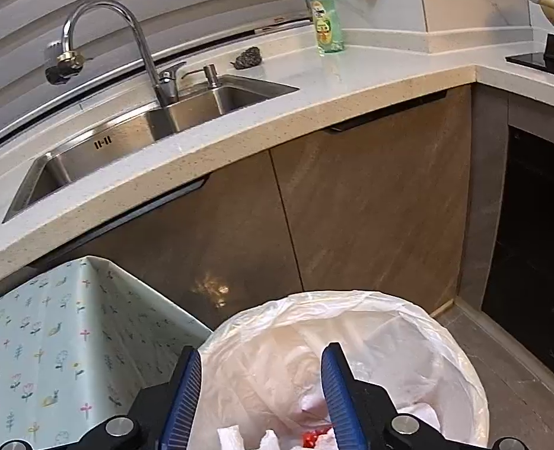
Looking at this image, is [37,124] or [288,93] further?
[37,124]

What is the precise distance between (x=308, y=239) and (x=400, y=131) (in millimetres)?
272

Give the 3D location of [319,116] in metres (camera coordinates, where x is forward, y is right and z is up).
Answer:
(0.555, 0.066, 0.170)

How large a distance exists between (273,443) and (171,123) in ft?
2.637

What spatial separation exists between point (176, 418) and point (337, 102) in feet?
1.811

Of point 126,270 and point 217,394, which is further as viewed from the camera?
point 126,270

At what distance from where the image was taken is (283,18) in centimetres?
107.0

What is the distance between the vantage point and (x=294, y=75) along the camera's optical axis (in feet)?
2.510

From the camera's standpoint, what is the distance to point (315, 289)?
0.743m

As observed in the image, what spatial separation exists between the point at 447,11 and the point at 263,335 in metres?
0.874

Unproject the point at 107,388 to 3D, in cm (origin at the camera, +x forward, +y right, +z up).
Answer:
(28.1, -15.2, -14.4)

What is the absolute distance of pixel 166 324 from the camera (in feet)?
1.845

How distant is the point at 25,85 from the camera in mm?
801

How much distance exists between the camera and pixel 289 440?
391 millimetres

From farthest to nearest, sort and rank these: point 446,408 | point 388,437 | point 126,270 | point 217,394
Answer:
point 126,270 > point 217,394 > point 446,408 > point 388,437

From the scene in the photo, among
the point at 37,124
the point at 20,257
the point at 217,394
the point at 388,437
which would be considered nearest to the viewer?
the point at 388,437

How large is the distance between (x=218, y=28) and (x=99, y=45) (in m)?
0.353

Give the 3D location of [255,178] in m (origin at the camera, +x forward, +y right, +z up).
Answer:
(0.569, -0.033, 0.073)

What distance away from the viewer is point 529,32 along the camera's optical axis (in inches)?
34.97

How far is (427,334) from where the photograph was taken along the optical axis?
0.902 feet

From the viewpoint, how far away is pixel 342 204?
67.3 centimetres

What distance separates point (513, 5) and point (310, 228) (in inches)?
39.52

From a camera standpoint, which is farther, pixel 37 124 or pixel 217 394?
pixel 37 124
